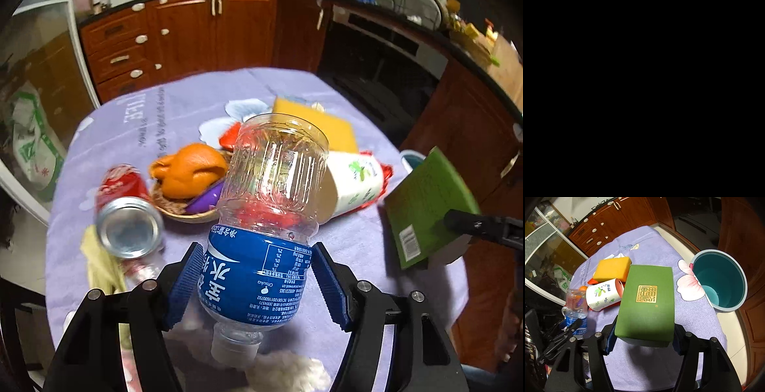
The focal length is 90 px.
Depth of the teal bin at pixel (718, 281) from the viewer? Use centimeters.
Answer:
34.1
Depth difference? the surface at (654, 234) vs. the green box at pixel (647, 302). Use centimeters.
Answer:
21.9
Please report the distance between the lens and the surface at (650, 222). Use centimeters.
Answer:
110.5
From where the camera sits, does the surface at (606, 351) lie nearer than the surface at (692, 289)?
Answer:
yes
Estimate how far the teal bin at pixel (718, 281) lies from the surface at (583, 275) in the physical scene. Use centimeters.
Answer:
68.5
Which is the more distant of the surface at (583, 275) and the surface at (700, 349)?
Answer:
surface at (583, 275)
